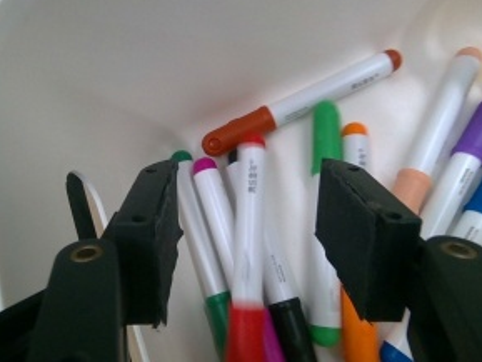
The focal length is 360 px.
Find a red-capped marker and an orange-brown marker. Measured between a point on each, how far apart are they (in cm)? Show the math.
Red-capped marker: pixel (247, 244), depth ≈ 20.3 cm
Orange-brown marker: pixel (299, 102), depth ≈ 22.0 cm
Offset across the image ≈ 8.8 cm
Depth offset = 22.0 - 20.3 = 1.7 cm
Total distance = √(offset across the image² + depth offset²) = √(8.8² + 1.7²) = 9.0 cm
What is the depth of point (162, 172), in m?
0.096
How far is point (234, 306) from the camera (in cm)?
18.6
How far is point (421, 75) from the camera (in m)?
0.223
